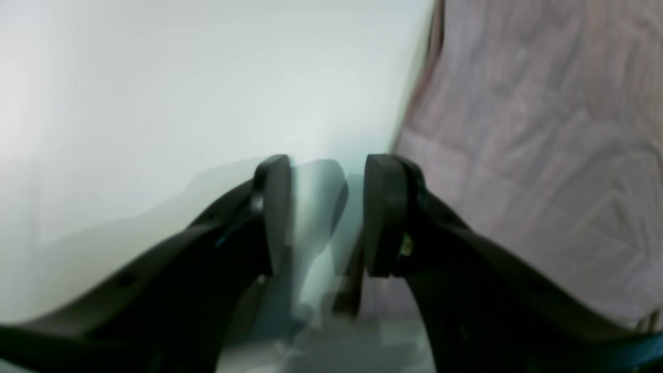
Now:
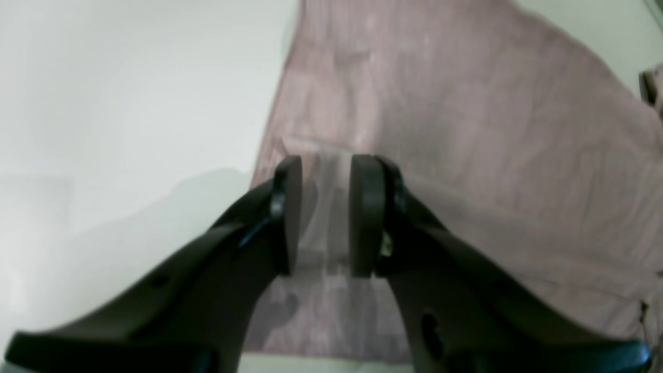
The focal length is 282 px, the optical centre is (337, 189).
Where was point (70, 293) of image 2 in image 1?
out of view
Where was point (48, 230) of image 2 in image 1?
out of view
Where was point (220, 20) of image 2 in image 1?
out of view
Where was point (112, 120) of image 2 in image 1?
out of view
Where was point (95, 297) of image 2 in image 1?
out of view
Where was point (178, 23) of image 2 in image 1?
out of view
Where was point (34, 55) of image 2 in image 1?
out of view
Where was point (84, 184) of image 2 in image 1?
out of view
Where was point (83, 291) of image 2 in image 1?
out of view
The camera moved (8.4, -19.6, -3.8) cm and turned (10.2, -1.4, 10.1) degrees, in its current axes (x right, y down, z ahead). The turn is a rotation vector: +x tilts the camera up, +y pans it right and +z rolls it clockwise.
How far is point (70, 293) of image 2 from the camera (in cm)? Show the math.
Same point in image 1: out of view, so can't triangulate
Depth ~ 12.3 cm
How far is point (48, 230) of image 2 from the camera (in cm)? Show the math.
Same point in image 1: out of view, so can't triangulate
Depth ~ 12.0 cm
